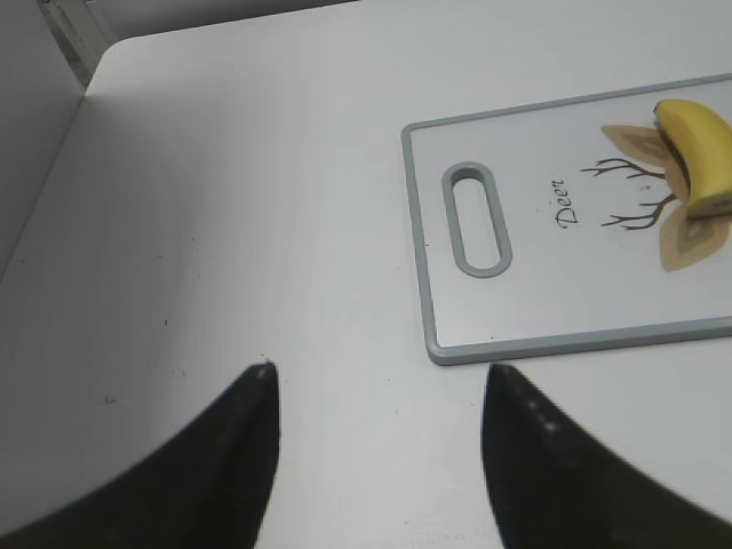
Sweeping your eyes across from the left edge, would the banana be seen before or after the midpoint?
After.
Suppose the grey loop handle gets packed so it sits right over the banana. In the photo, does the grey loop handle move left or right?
Right.
